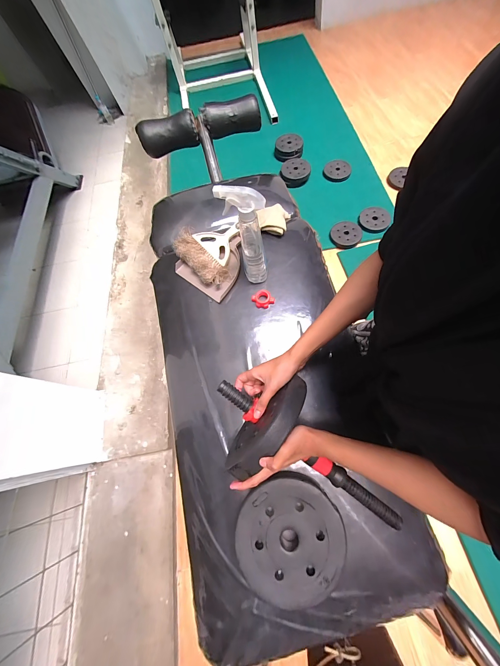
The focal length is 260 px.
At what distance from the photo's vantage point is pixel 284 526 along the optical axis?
458mm

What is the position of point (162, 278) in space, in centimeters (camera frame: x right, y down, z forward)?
(-22.0, -14.7, 68.3)

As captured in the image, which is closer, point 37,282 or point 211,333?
point 211,333

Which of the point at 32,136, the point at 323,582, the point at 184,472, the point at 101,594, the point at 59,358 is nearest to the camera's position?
the point at 323,582

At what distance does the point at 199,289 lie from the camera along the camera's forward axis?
622mm

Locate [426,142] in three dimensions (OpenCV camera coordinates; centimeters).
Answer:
(16.3, -17.7, 21.5)

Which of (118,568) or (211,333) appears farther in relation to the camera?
(118,568)

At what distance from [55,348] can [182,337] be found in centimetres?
145.9

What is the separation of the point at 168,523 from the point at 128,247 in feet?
4.434

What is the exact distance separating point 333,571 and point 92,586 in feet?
3.318

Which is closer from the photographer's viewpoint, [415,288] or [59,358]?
[415,288]

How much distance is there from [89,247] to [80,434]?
1.339m

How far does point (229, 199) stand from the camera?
43.8 cm

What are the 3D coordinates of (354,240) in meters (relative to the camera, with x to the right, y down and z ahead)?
(0.569, -0.508, 1.321)

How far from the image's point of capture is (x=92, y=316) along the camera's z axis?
5.570 feet

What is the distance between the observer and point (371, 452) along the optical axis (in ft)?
1.083

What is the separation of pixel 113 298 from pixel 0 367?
620mm

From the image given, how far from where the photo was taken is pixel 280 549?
45.4 centimetres

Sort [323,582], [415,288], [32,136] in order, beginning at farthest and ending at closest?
[32,136]
[323,582]
[415,288]

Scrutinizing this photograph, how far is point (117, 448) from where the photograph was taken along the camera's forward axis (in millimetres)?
1131

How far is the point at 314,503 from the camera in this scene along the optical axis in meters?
0.456

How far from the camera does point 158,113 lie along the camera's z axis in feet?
6.280

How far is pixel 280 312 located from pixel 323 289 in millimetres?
126
